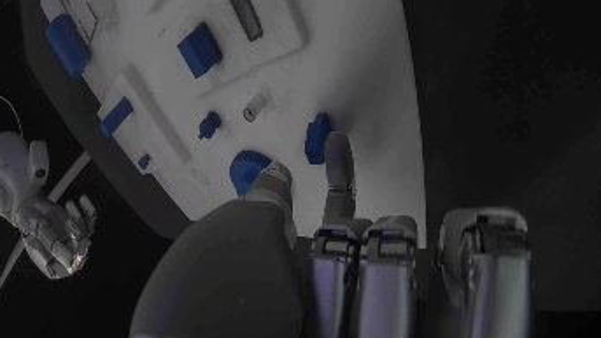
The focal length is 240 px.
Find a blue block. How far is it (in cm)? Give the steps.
Pixel: (200, 49)
Edges: (190, 33), (210, 69)
Apparent size = sqrt((210 - 190)^2 + (69 - 33)^2) = 41 px
Real size: about 2.2 cm
Depth = focal length * real size / apparent size = 240 * 2.2 / 41 = 12.9 cm
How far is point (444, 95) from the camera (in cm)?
11.2
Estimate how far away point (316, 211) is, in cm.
22.5
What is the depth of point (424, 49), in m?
0.102
